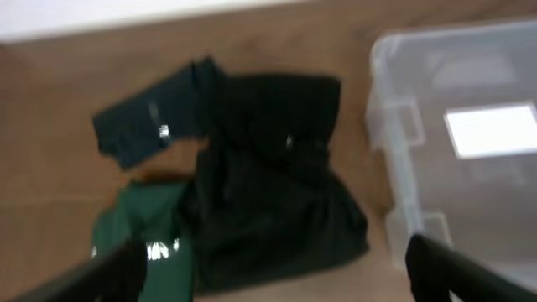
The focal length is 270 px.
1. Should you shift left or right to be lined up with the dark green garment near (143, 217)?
Left, no doubt.
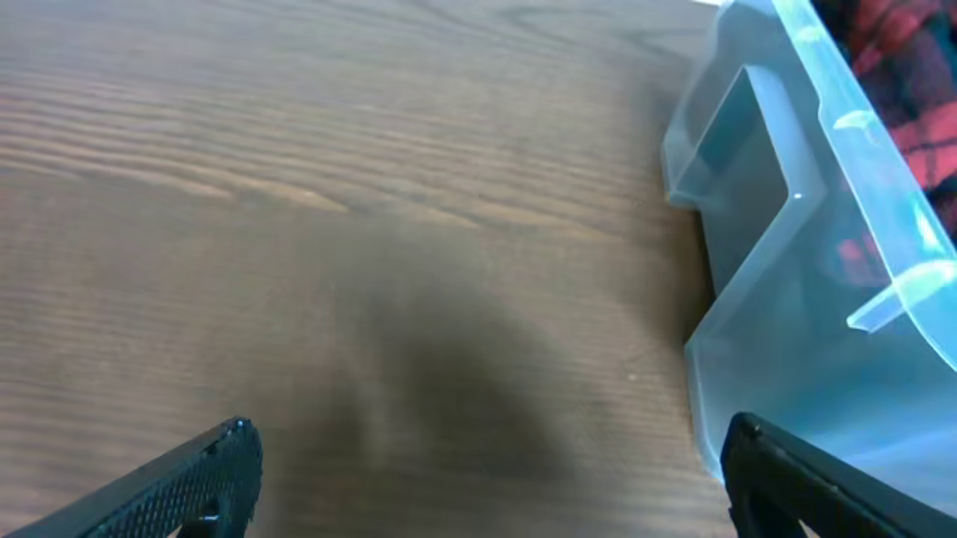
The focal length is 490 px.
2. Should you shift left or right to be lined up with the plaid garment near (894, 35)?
Right, no doubt.
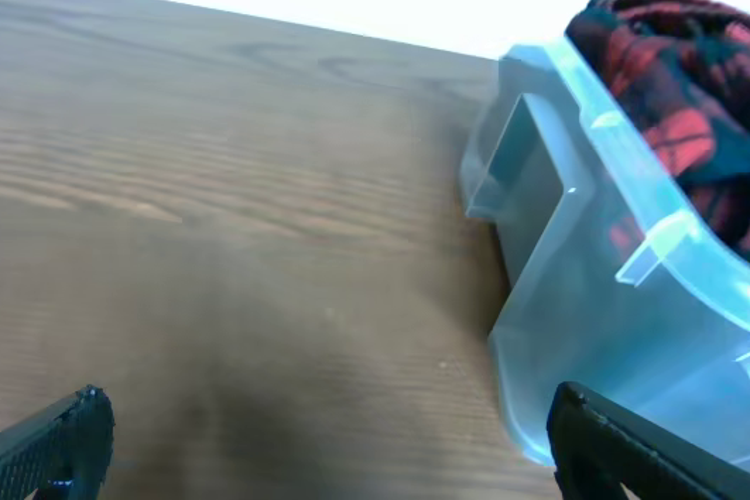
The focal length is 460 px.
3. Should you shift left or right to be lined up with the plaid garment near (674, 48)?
Right, no doubt.
